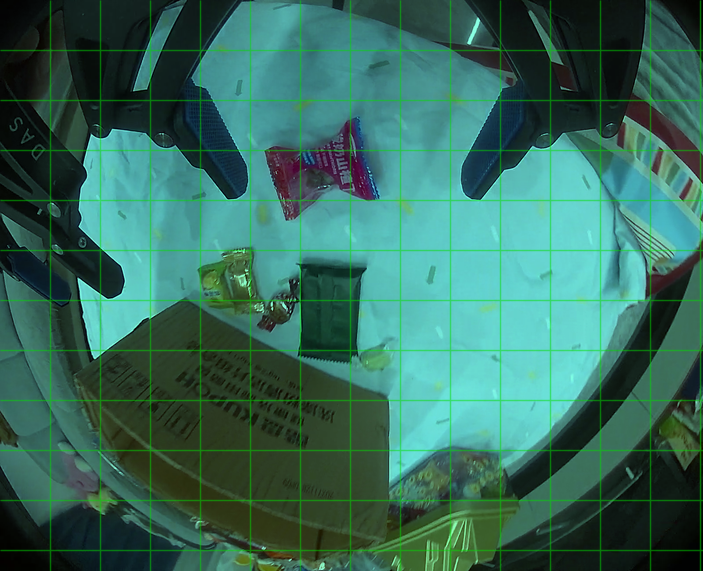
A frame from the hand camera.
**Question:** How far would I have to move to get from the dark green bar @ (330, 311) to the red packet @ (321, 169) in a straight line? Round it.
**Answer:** 11 cm.

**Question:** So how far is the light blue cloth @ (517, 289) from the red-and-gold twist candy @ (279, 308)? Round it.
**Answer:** 20 cm.

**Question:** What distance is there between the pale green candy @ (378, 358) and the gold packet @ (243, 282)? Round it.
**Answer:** 13 cm.

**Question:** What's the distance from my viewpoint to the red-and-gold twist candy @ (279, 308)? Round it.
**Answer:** 21 cm.

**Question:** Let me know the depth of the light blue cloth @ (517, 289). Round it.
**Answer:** 20 cm.

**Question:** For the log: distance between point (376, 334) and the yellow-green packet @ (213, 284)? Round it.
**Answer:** 15 cm.

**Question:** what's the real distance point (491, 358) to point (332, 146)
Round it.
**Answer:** 23 cm.

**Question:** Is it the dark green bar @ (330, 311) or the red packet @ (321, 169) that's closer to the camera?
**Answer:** The red packet.

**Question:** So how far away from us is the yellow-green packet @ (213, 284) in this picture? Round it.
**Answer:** 21 cm.

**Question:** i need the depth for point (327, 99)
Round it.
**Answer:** 17 cm.

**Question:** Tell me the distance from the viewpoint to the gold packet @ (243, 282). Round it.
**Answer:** 21 cm.

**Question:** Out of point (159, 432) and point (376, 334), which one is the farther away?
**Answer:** Point (376, 334).

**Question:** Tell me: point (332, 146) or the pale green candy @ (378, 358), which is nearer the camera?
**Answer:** Point (332, 146).

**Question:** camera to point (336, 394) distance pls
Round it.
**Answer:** 22 cm.

